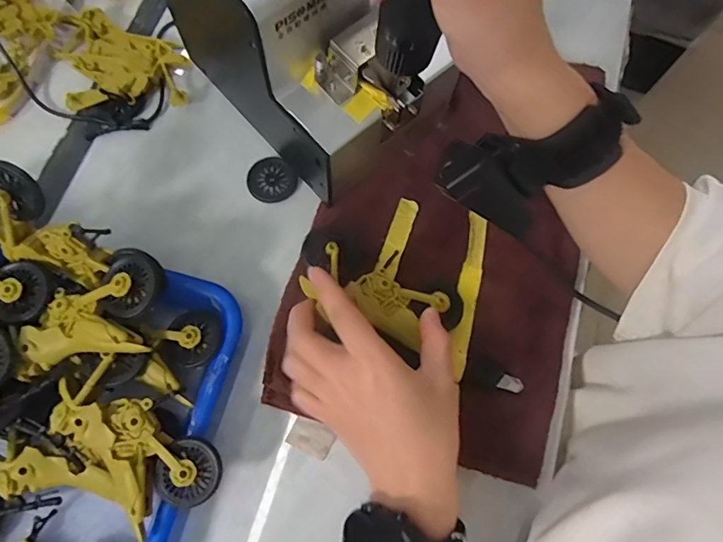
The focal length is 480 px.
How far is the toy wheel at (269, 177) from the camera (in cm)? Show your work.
Opposite edges: (246, 180), (298, 180)
Physical size ≈ 4.1 cm
Apparent size = 298 − 246 = 52 px
Depth = focal length × physical size ÷ apparent size = 480 × 4.1 ÷ 52 = 37.8 cm
